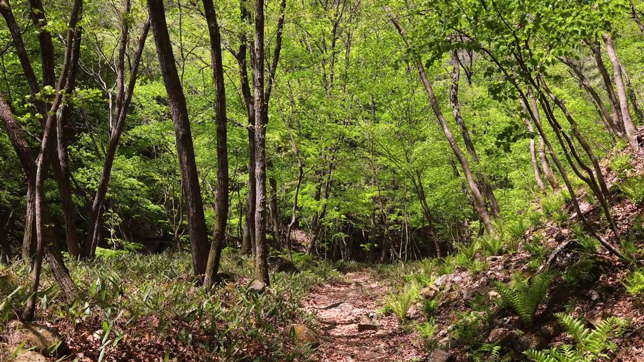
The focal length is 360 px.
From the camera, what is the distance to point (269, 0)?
10.1m

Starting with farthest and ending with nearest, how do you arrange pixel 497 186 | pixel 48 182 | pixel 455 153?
pixel 497 186, pixel 48 182, pixel 455 153

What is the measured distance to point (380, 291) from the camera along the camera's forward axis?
10289 mm

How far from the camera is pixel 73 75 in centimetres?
775

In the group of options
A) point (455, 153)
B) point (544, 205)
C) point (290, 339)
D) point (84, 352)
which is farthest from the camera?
point (455, 153)

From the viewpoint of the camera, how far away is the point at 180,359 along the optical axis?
3.97 metres

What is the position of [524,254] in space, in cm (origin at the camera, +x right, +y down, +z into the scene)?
(386, 141, 684)

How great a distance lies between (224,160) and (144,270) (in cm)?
291

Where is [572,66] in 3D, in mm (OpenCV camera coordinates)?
(6754, -3096, 9641)

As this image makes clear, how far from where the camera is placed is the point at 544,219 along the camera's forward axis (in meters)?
7.57

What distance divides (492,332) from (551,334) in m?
0.81

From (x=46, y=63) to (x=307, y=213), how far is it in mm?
11434

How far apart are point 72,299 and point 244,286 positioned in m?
3.29

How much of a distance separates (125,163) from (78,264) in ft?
26.4

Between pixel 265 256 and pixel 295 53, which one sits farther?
pixel 295 53

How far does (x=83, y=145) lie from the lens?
648 inches

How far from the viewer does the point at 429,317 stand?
655 cm

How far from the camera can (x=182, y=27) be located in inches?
455

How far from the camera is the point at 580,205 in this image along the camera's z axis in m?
6.91

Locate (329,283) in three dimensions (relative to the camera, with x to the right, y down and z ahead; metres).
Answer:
(0.26, 3.37, 11.72)

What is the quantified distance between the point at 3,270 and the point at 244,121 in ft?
29.0

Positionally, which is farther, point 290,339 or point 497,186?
point 497,186

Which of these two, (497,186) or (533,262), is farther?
(497,186)
